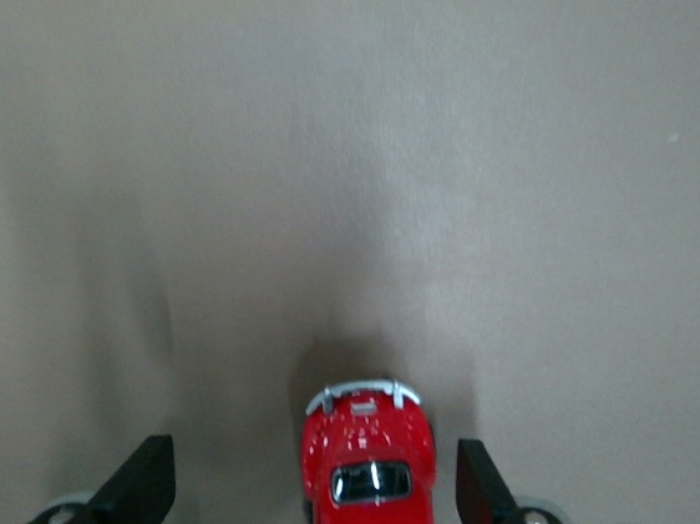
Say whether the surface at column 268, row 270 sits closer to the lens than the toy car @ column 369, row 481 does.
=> no
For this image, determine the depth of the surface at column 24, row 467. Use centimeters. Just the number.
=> 16.7
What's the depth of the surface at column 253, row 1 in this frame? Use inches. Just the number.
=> 6.3
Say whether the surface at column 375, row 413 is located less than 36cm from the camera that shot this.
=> yes
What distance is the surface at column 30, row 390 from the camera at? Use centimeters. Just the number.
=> 16.5
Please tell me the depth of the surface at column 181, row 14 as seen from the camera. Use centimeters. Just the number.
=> 16.0
